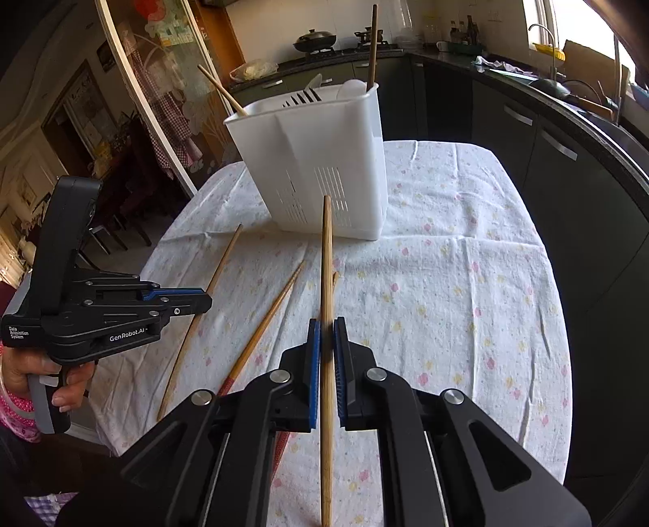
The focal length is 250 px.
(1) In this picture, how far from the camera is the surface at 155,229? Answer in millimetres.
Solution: 1957 millimetres
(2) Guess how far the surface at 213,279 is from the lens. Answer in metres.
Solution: 0.293 metres
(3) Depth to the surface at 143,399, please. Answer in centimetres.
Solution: 20.9 centimetres
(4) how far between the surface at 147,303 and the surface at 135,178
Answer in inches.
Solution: 87.6 inches
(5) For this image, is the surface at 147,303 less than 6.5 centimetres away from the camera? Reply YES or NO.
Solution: NO
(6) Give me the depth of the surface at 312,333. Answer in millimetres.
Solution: 105 millimetres
